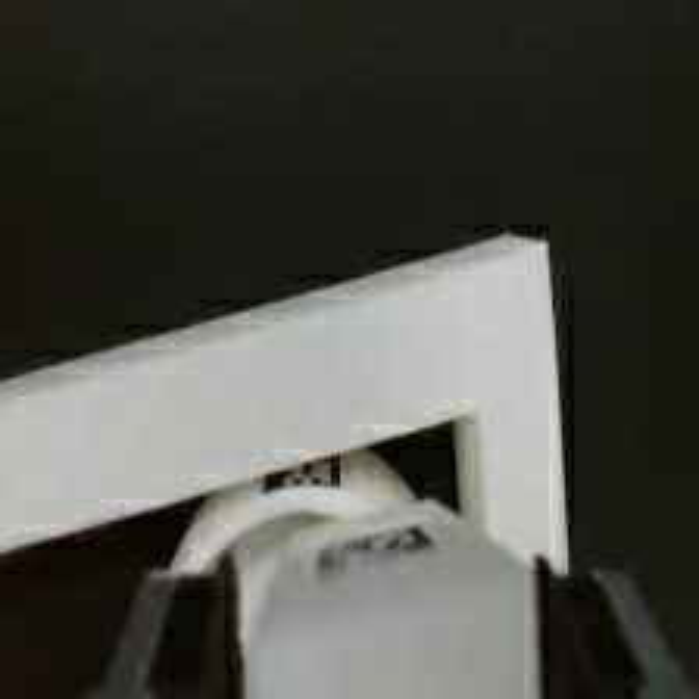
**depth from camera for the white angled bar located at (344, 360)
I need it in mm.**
The white angled bar located at (344, 360) sits 117 millimeters from the camera.

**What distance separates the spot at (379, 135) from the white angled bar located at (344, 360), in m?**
Going straight from the spot at (379, 135) to the white angled bar located at (344, 360) covers 0.04 meters.

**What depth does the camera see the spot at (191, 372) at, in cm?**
The spot at (191, 372) sits 12 centimeters from the camera.

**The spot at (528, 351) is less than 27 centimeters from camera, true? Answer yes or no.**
yes

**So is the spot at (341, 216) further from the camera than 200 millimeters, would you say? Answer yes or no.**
no

